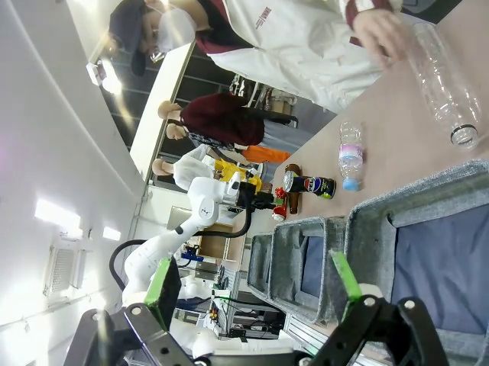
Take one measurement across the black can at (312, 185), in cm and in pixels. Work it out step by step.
True span ≈ 13.9 cm
Edge pixels: (283, 180), (335, 190)
Span in the image = √((335 − 283)² + (190 − 180)²) = 53 px
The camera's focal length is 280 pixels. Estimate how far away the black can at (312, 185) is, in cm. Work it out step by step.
Distance from the camera = focal length × true span / span in the image = 280 × 13.9 / 53 = 73.4 cm
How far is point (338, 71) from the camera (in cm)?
66.1
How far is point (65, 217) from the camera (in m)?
2.48
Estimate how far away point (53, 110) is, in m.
1.93
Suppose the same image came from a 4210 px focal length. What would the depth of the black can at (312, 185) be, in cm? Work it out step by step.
Distance from the camera = focal length × true span / span in the image = 4210 × 13.9 / 53 = 1104.1 cm
